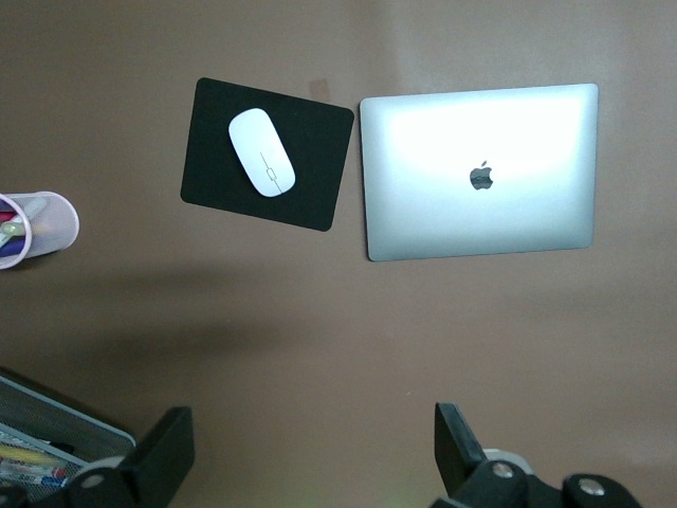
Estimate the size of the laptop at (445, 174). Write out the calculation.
Physical size ≈ 30.2 cm
Endpoints: (364, 180), (594, 165)
Apparent size = √((594 − 364)² + (180 − 165)²) = 230 px
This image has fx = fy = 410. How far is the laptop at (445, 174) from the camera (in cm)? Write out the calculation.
Depth = focal length × physical size / apparent size = 410 × 30.2 / 230 = 53.8 cm
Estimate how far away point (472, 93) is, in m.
0.52
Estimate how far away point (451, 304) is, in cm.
57.3
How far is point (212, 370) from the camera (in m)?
0.59
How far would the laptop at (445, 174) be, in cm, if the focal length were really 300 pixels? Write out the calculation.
Depth = focal length × physical size / apparent size = 300 × 30.2 / 230 = 39.4 cm
